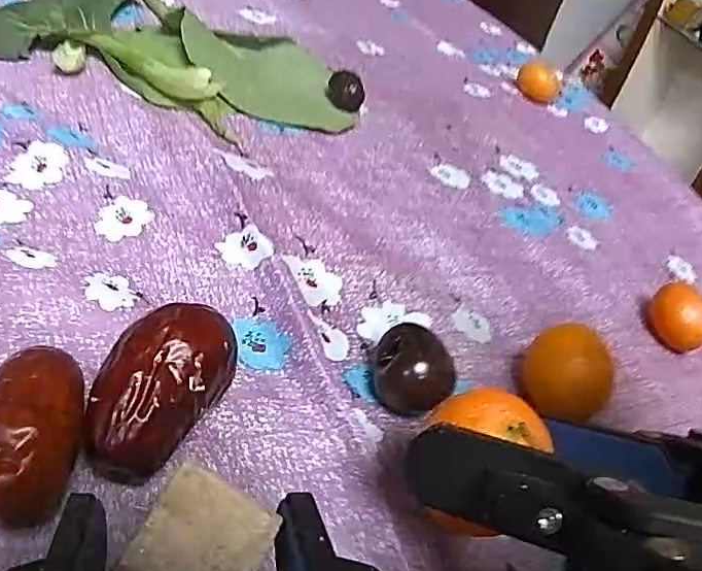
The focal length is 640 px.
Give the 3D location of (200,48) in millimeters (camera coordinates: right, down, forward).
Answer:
(-72, -123, 303)

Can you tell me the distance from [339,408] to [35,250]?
0.112 m

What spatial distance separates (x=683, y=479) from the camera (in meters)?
0.142

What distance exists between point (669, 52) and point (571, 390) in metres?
1.348

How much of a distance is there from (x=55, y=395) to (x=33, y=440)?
14 millimetres

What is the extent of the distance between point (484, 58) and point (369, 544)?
45.2 cm

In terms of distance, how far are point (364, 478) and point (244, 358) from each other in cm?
5.2

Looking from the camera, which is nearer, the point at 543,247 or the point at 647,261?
the point at 543,247

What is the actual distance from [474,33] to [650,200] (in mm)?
234

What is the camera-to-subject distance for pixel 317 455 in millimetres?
171

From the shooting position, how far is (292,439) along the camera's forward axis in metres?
0.173

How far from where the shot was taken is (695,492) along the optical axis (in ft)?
0.473

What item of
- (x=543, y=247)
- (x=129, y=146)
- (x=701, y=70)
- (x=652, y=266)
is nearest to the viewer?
(x=129, y=146)

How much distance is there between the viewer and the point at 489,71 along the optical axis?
1.602 ft

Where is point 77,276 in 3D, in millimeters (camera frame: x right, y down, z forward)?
(-86, -4, 187)

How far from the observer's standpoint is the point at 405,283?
241mm

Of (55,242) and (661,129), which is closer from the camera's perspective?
(55,242)

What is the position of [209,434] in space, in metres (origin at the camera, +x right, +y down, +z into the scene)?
(-0.038, 0.041, 0.167)

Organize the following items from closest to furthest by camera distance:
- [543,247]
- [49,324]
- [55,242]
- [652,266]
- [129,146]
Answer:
[49,324]
[55,242]
[129,146]
[543,247]
[652,266]

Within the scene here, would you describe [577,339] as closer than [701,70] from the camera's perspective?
Yes

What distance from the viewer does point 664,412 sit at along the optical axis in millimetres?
252

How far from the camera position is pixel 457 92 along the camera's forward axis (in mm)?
423

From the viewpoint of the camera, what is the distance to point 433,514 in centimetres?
15.9
